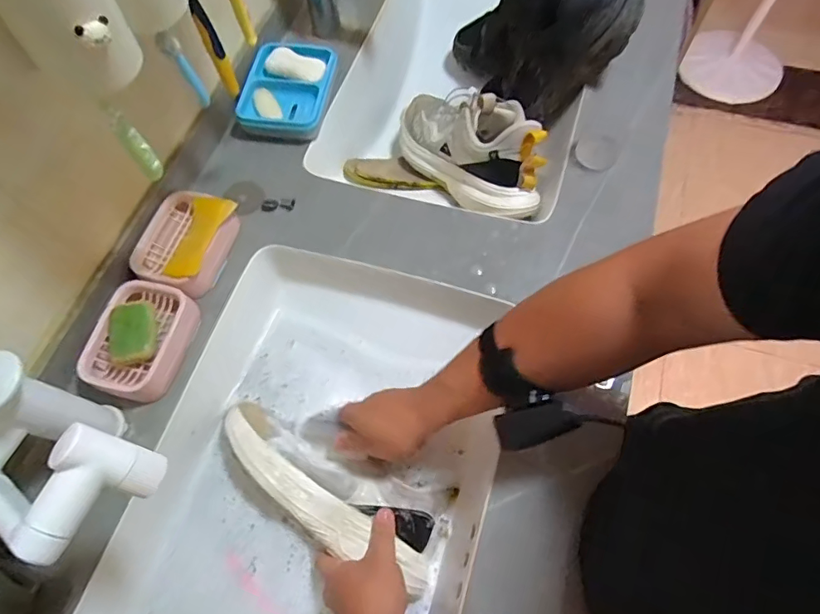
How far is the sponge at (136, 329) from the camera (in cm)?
55.7
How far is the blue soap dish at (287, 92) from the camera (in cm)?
71.2
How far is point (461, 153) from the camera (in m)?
0.665
